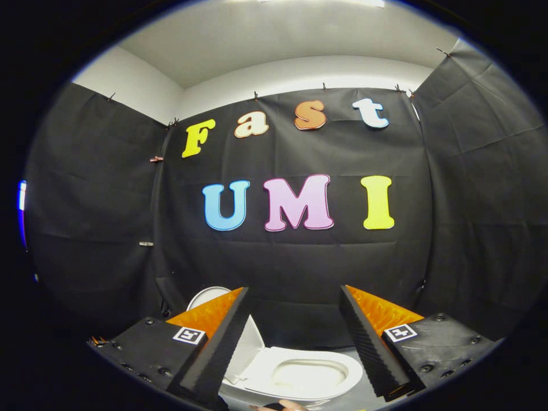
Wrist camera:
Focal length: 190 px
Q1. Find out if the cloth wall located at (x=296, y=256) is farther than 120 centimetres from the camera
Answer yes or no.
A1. No

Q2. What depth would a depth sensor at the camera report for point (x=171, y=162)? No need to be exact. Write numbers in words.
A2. One hundred thirty-two centimetres

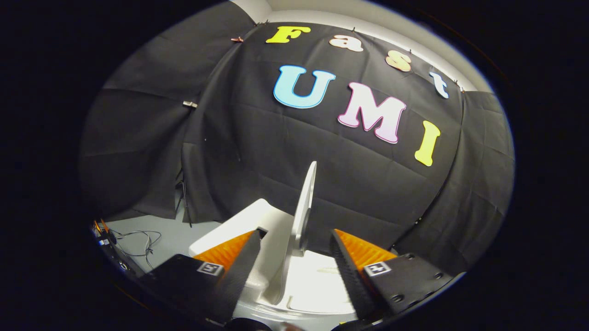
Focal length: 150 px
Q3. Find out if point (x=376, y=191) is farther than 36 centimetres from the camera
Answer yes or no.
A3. Yes

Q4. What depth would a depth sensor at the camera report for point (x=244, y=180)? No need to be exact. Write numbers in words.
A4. Eighty-three centimetres

